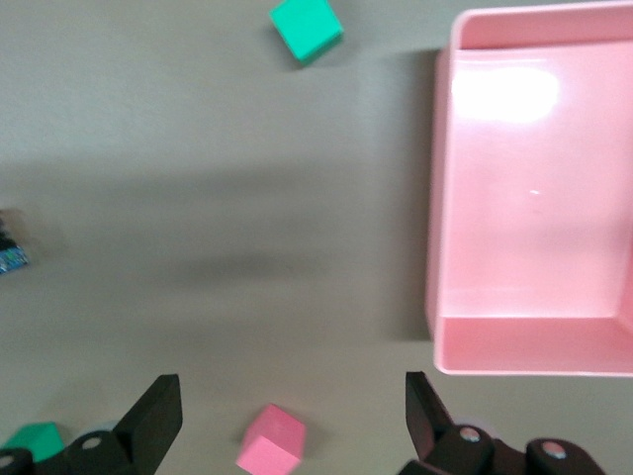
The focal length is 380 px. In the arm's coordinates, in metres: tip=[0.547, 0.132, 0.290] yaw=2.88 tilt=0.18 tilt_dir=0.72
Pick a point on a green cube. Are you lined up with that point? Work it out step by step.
Green cube: at (309, 25)
Where the gripper would land: (332, 223)
Error right in the picture ≈ -0.019 m
Error up in the picture ≈ 0.197 m
Picture right, in the arm's axes = (cos(yaw), sin(yaw)) = (cos(2.88), sin(2.88)) = (-0.966, 0.259)
Picture up, in the arm's axes = (-sin(yaw), cos(yaw)) = (-0.259, -0.966)
Move = error right × picture right + error up × picture up = -0.019 × (-0.966, 0.259) + 0.197 × (-0.259, -0.966) = (-0.033, -0.195) m
New position = tip + move = (0.547, 0.132) + (-0.033, -0.195) = (0.514, -0.063) m
Distance to move = √((-0.033)² + (-0.195)²) = 0.198 m
Lined up (within 0.02 m)? 0.198 ≥ 0.02, so no
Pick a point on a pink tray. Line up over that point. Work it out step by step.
Pink tray: at (530, 292)
Where the gripper would land: (332, 223)
Error right in the picture ≈ 0.234 m
Error up in the picture ≈ -0.081 m
Picture right, in the arm's axes = (cos(yaw), sin(yaw)) = (cos(2.88), sin(2.88)) = (-0.966, 0.259)
Picture up, in the arm's axes = (-sin(yaw), cos(yaw)) = (-0.259, -0.966)
Move = error right × picture right + error up × picture up = 0.234 × (-0.966, 0.259) + (-0.081) × (-0.259, -0.966) = (-0.205, 0.139) m
New position = tip + move = (0.547, 0.132) + (-0.205, 0.139) = (0.342, 0.271) m
Distance to move = √((-0.205)² + 0.139²) = 0.248 m
Lined up before the move (within 0.02 m)? 0.248 ≥ 0.02, so no
